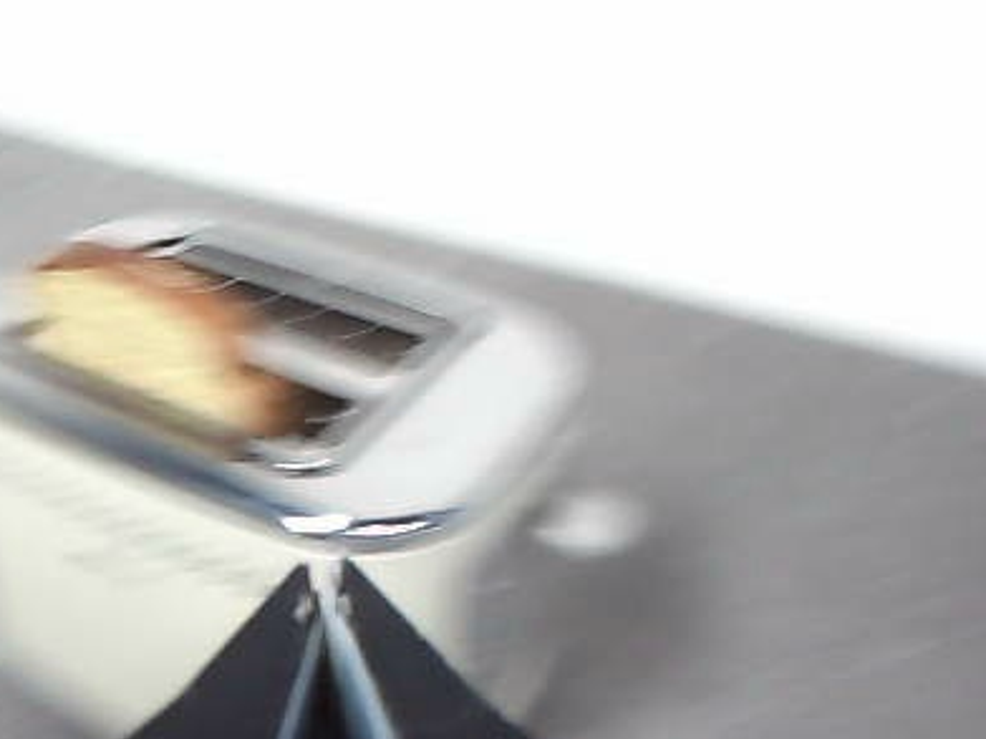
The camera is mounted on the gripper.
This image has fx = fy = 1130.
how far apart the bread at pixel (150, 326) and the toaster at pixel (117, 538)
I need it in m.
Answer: Around 0.081 m
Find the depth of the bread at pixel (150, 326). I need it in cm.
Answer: Around 40.0 cm
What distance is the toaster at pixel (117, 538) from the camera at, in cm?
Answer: Around 42.0 cm
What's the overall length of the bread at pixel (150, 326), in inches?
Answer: Around 4.3 in
